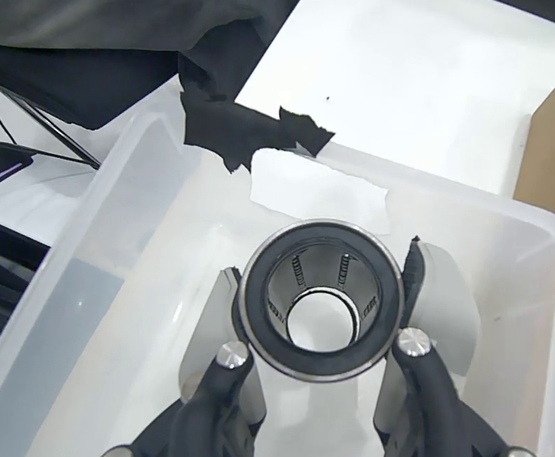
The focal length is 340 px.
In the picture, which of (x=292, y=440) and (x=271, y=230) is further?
(x=271, y=230)

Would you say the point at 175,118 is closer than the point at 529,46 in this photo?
Yes

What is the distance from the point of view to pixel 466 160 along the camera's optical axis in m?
0.258

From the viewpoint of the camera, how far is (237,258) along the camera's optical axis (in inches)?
9.23

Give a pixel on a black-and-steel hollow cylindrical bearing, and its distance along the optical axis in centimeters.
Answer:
(320, 304), 21.6 centimeters

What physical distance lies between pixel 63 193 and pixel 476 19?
57.8 centimetres

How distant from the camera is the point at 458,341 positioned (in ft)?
0.283

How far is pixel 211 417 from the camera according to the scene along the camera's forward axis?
71 mm

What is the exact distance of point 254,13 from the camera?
15.88 inches

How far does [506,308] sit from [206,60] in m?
0.459

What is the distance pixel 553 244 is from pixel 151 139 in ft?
0.597

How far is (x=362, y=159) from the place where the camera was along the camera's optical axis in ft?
0.475

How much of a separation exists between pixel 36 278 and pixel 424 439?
5.53 inches

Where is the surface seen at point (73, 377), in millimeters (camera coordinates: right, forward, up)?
(-122, 209, -89)

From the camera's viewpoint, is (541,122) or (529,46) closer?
(541,122)

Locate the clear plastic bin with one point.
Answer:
(106, 191)

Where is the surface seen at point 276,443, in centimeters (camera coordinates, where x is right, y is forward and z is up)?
(-0.3, 18.4, -12.5)

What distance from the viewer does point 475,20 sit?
0.326 m

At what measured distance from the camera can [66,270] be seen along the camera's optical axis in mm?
138
